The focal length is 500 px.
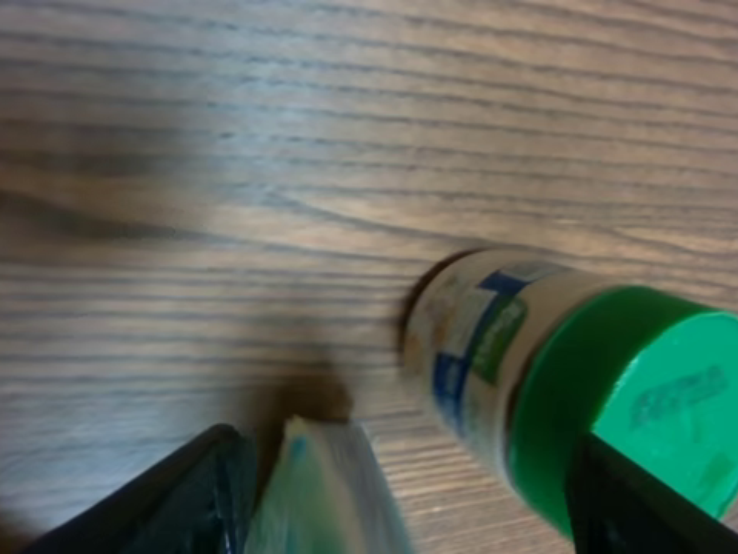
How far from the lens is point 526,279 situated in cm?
13.6

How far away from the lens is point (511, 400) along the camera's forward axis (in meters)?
0.116

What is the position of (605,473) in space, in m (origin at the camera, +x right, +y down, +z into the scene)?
(0.038, 0.032, 0.077)

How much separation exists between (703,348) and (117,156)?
5.80 inches

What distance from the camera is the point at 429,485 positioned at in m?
0.192

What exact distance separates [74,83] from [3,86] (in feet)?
0.046

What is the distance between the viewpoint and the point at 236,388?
15.5cm

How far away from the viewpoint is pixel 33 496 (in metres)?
0.140

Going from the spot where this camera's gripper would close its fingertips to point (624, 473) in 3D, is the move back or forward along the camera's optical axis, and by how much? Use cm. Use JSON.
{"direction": "back", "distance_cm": 2.2}

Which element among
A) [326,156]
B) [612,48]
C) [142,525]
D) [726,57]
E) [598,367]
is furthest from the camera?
[726,57]

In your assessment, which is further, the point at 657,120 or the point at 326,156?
the point at 657,120

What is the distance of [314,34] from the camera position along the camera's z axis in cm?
14.2

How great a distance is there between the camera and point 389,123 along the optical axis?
0.510ft

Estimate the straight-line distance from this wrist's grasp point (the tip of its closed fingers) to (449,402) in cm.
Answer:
4.8

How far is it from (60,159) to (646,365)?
0.143 m

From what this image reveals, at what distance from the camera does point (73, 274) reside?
0.133m

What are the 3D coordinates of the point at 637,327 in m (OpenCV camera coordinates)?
(0.057, 0.011, 0.102)

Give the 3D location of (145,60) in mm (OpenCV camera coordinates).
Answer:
(-56, -54, 129)

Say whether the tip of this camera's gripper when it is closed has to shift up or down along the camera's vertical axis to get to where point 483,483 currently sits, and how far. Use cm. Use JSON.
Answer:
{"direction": "down", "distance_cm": 5.2}

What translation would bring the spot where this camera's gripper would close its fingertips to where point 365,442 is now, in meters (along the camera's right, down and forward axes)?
(-0.007, 0.023, 0.077)

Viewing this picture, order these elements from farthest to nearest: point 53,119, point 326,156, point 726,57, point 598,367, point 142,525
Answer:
point 726,57 → point 326,156 → point 53,119 → point 598,367 → point 142,525

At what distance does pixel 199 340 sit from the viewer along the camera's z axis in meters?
0.148

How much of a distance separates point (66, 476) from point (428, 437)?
4.50 inches

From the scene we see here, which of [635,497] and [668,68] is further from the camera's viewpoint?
[668,68]

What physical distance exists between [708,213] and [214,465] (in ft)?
0.783

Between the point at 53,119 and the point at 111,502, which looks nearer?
the point at 111,502

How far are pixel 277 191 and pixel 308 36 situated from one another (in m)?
0.044
